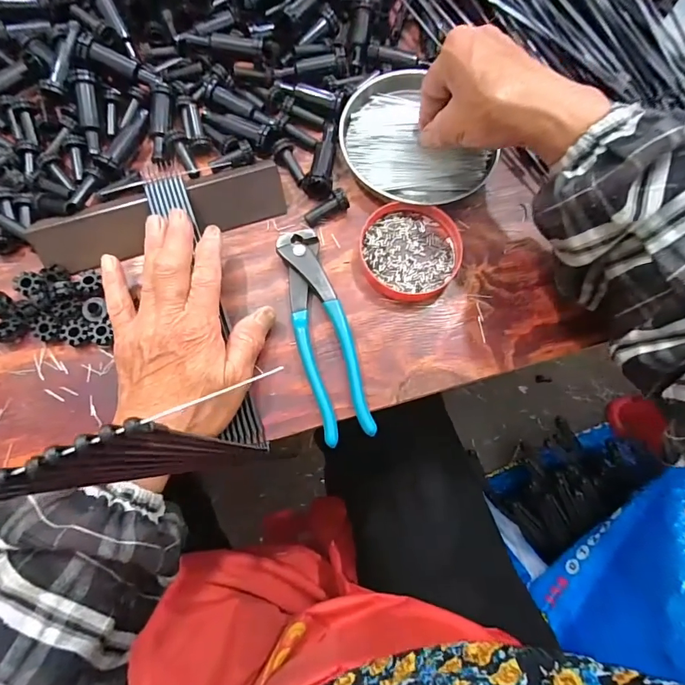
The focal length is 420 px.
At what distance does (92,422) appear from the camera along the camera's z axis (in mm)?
305

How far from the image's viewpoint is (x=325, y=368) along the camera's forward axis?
0.321m

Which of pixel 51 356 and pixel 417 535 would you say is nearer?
pixel 51 356

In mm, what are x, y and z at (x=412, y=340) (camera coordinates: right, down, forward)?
(54, -2, 327)

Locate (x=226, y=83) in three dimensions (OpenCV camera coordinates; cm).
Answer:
(-10.2, -22.7, 37.2)

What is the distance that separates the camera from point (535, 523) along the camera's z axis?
2.958ft

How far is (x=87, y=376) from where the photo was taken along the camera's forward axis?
314 millimetres

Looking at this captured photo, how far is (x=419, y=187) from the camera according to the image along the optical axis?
14.43 inches

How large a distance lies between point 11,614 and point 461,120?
0.387 meters

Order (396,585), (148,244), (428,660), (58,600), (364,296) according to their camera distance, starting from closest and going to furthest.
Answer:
(58,600) → (428,660) → (148,244) → (364,296) → (396,585)

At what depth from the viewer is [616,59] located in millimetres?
374

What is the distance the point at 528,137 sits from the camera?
26.9 centimetres

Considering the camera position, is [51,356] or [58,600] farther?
[51,356]

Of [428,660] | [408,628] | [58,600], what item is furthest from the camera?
[408,628]

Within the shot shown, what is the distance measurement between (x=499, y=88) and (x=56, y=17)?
398 millimetres

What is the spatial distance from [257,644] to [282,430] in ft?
0.945

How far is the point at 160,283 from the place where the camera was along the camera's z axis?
0.285m

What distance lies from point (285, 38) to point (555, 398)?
1035 millimetres

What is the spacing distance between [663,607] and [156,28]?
40.03 inches

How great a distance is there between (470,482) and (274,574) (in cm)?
25.4

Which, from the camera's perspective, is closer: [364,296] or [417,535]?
[364,296]

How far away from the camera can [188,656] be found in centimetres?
42.1

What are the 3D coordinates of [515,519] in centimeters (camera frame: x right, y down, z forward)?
(38.1, 39.1, 93.4)
